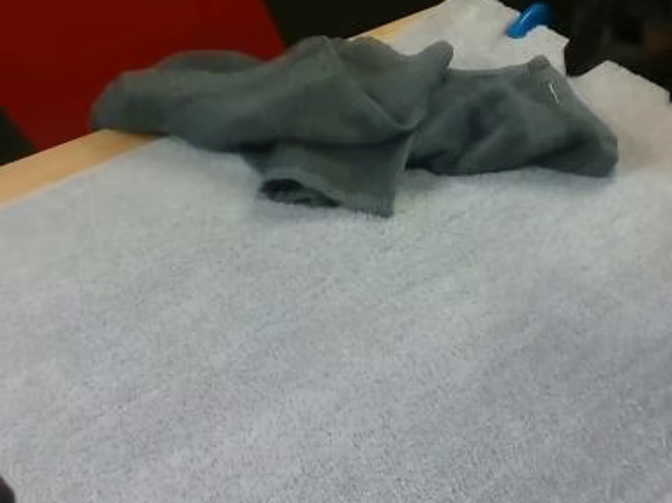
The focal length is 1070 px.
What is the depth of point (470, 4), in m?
0.855
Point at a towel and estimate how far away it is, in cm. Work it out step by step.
Pixel: (330, 119)
Opposite edges: (94, 114), (613, 139)
Size in the image = sqrt((613 - 94)^2 + (139 - 114)^2) = 520 px
Physical size: about 33.8 cm
Distance from the camera = focal length * physical size / size in the image = 1070 * 33.8 / 520 = 69.5 cm
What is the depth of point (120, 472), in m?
0.487
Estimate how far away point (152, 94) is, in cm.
69.4
